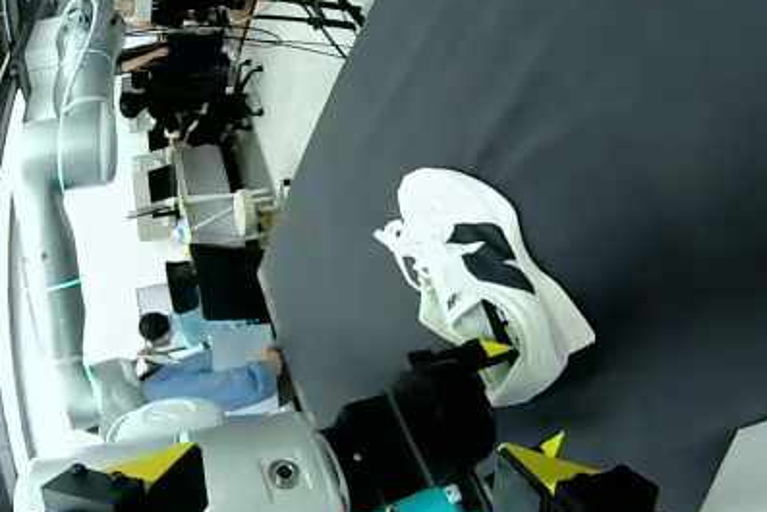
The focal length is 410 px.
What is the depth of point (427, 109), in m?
0.469
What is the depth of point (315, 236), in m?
0.842
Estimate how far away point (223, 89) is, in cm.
317.0
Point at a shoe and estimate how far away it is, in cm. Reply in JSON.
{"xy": [454, 240], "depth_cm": 38.8}
